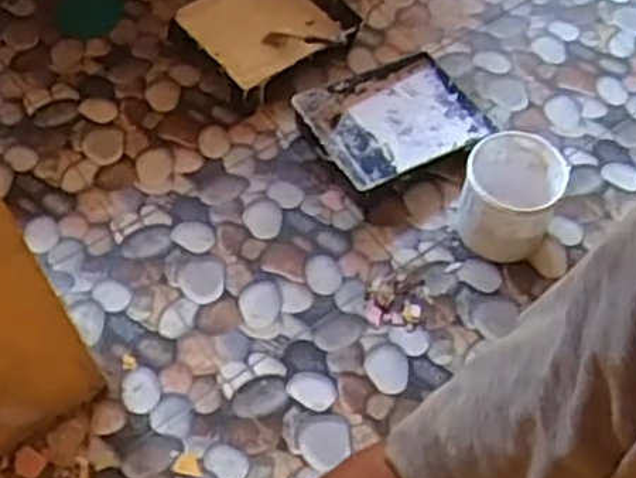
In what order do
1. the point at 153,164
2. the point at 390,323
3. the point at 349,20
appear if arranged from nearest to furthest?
the point at 390,323 → the point at 153,164 → the point at 349,20

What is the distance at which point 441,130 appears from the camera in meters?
1.868

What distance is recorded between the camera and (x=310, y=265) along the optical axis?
1697 mm

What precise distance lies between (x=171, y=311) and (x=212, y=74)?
59.7cm

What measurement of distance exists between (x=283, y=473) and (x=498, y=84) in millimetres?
1027

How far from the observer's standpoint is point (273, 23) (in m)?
1.999

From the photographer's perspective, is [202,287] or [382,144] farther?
[382,144]

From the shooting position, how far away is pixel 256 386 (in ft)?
5.106

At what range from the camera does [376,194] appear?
177.7cm

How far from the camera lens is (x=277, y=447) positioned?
1.500m

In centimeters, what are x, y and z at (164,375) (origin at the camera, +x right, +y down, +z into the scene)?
(-28.1, 25.0, 157.0)

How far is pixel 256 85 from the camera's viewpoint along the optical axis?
188.9 cm

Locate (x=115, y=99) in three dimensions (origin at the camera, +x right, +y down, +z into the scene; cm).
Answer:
(-46.1, -31.7, 193.0)

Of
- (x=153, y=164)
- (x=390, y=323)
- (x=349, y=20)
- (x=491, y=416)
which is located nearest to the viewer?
(x=491, y=416)

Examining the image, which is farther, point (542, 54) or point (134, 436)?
point (542, 54)

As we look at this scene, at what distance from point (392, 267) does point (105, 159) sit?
666 mm

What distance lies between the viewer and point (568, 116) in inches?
76.24

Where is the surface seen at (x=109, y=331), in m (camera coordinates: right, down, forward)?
(-0.393, 0.174, 1.610)

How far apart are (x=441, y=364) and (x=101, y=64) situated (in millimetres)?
1054

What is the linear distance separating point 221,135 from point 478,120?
1.881 feet

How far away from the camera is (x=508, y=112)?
1.934 m

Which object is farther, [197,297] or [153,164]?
[153,164]

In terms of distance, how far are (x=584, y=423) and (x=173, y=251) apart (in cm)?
147.2
